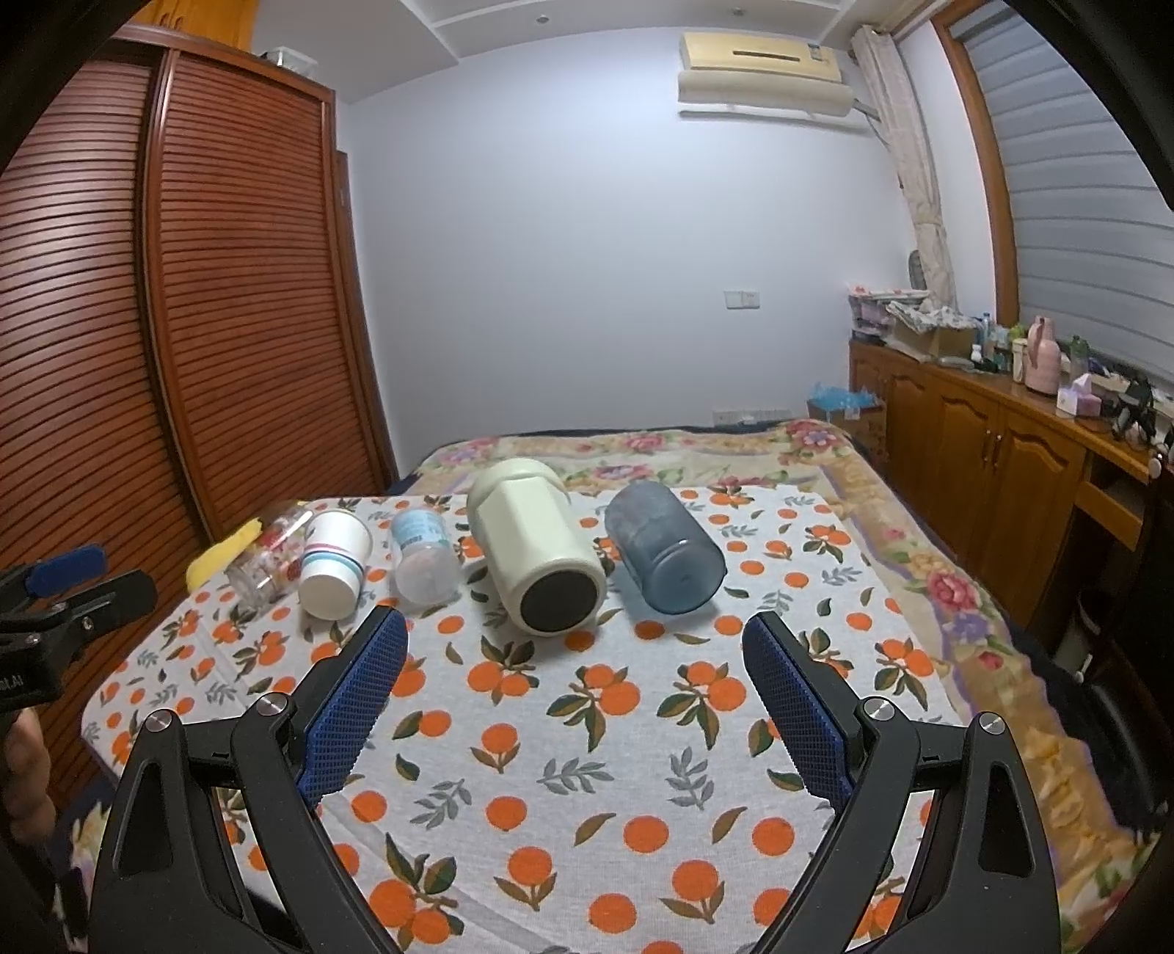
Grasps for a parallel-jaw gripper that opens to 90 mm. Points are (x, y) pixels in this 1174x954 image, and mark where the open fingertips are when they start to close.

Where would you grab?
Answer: [[383, 567], [464, 545]]

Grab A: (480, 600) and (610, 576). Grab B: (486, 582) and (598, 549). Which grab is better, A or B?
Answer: B

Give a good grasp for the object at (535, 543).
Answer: [[473, 551], [587, 522]]

